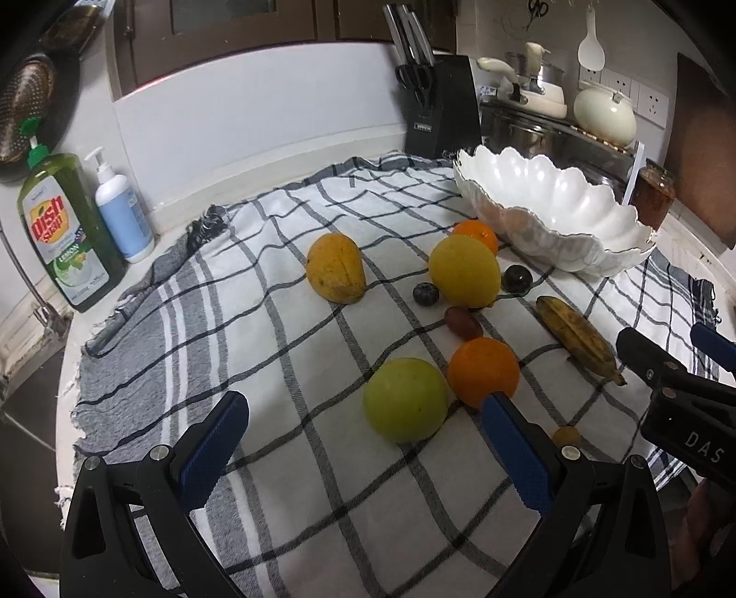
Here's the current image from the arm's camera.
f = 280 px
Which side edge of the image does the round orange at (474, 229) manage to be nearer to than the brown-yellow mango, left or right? right
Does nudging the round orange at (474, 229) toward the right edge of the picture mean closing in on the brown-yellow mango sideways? no
